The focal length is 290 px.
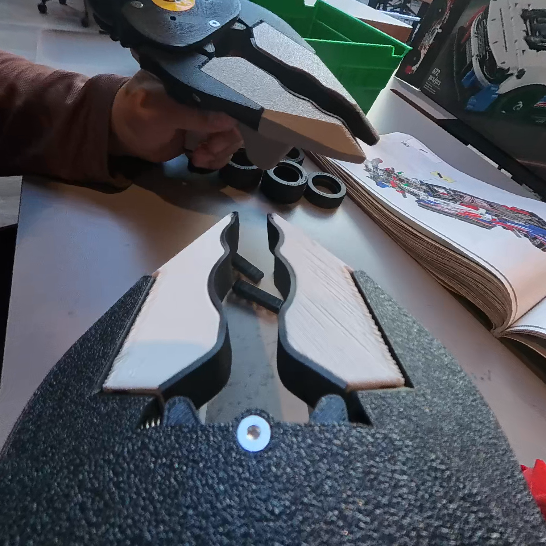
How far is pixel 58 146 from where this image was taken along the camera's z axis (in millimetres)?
210

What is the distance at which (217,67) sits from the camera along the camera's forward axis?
0.15m

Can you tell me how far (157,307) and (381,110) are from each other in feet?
1.75

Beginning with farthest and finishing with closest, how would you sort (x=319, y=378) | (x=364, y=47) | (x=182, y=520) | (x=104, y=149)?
(x=364, y=47)
(x=104, y=149)
(x=319, y=378)
(x=182, y=520)

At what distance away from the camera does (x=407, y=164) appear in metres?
0.37

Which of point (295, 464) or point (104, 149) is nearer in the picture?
point (295, 464)

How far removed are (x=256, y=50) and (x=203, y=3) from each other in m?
0.04

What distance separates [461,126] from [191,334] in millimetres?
625

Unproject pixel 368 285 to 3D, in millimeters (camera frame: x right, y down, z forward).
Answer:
(30, 3, 94)

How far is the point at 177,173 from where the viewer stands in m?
0.27

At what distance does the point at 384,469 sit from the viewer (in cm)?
5.2

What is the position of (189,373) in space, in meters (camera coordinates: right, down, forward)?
(-0.019, 0.022, 0.067)

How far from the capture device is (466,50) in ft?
1.63

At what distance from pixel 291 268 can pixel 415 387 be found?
4.8 cm

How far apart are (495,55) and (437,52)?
0.366 ft

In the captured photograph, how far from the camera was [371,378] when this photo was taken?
0.07m

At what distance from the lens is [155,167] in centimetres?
26.5

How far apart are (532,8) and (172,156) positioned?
56.9cm

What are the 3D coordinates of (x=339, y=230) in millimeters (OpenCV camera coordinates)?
(61, -41, 273)

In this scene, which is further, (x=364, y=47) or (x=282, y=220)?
(x=364, y=47)

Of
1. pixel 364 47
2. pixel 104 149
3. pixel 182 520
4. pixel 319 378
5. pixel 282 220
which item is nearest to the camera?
pixel 182 520

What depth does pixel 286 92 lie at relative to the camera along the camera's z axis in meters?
0.15

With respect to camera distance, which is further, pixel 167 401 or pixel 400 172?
pixel 400 172
